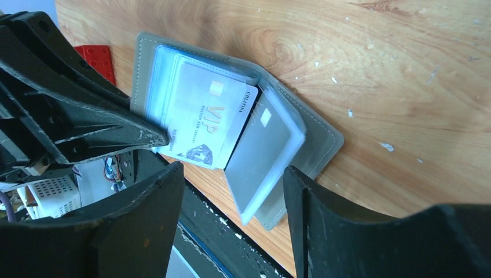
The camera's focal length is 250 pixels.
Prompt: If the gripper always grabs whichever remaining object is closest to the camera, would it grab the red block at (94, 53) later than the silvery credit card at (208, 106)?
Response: yes

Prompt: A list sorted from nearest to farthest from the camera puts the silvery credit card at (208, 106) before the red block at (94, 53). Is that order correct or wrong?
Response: correct

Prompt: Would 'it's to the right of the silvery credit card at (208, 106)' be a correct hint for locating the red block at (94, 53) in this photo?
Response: no

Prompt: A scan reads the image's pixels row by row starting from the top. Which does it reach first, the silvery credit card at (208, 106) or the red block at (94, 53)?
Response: the red block

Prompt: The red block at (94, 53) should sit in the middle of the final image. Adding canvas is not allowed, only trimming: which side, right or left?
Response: right

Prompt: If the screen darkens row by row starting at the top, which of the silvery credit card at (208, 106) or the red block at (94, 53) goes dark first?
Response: the red block

